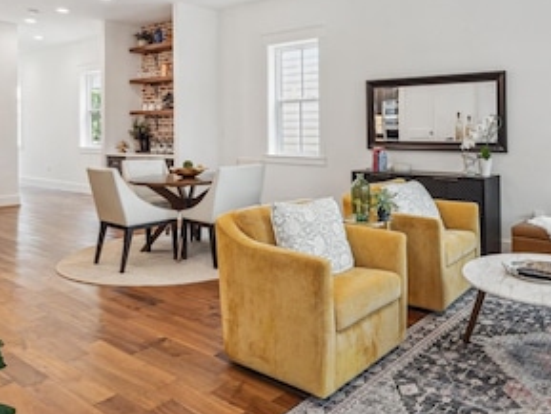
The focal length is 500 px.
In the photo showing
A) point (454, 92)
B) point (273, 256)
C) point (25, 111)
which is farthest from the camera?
point (25, 111)

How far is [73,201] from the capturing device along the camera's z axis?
879 centimetres

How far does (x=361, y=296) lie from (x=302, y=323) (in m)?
0.31

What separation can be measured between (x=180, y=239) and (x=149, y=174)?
0.81 meters

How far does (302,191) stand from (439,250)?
3.09 meters

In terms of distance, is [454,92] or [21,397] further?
[454,92]

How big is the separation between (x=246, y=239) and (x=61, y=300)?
2009 mm

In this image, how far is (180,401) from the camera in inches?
97.5

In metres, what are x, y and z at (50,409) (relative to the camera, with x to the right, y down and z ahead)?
(-0.94, 0.85, 2.51)

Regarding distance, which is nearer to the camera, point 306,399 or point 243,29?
point 306,399

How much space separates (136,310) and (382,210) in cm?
179

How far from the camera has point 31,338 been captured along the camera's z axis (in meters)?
3.31

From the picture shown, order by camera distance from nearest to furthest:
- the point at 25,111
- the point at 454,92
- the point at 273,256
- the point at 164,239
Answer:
the point at 273,256 < the point at 454,92 < the point at 164,239 < the point at 25,111

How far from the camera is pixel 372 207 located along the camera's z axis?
3.22 metres

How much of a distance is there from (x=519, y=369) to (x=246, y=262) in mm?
1445

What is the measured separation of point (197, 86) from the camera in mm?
6677

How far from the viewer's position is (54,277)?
4.52 metres

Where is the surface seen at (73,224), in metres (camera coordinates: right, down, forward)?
(-2.45, 0.15, 6.82)

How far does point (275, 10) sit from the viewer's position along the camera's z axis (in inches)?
237

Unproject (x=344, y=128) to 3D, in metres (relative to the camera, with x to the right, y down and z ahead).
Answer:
(0.80, -0.90, 5.53)

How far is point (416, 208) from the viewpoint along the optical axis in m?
3.46

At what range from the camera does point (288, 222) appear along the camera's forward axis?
2.62 m

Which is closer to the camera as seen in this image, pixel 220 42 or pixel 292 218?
pixel 292 218
